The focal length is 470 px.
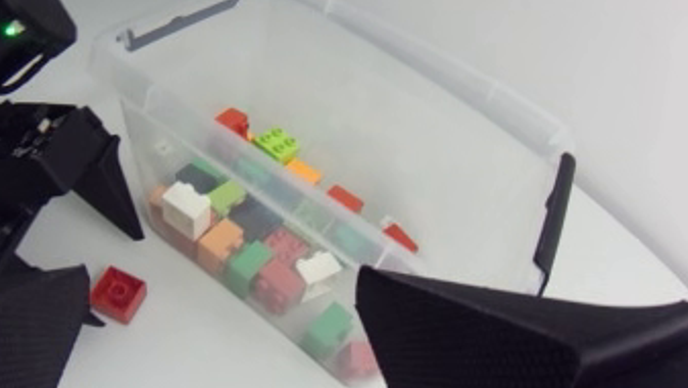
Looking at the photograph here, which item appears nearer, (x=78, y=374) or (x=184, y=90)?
(x=78, y=374)

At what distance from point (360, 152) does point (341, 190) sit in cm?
3.9

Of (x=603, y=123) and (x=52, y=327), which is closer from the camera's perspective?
(x=52, y=327)

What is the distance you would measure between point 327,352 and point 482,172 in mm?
171

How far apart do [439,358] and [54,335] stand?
0.073 meters

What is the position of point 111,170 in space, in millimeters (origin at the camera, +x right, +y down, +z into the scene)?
(-157, -15, 288)

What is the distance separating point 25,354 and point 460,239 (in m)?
0.353

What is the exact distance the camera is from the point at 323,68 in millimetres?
369

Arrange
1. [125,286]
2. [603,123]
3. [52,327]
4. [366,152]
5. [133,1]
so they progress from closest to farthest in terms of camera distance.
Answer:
[52,327] → [125,286] → [366,152] → [603,123] → [133,1]

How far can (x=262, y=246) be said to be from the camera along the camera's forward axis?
271 millimetres

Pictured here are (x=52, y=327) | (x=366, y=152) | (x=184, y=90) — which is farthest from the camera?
(x=366, y=152)

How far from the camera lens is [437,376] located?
0.079 metres

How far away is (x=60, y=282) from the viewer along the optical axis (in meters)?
0.079

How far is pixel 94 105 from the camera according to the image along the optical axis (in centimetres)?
44.6

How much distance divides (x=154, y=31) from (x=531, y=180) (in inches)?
11.04

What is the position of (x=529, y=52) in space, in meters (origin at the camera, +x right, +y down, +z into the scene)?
(0.248, -0.173, 0.548)

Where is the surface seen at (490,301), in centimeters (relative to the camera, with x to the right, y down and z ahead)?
(2.5, 1.7, 7.2)

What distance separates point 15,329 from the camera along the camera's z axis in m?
0.061

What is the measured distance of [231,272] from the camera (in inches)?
12.80

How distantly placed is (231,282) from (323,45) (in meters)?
0.199

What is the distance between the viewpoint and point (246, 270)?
0.309m

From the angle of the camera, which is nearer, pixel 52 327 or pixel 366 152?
pixel 52 327

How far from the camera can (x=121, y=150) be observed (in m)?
0.417
